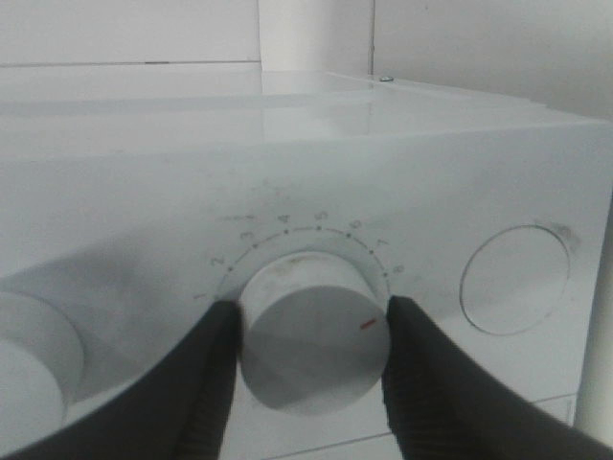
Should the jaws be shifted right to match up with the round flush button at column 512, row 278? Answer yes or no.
yes

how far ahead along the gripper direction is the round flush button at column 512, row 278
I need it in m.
0.020m

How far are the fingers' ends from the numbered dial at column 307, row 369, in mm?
11mm

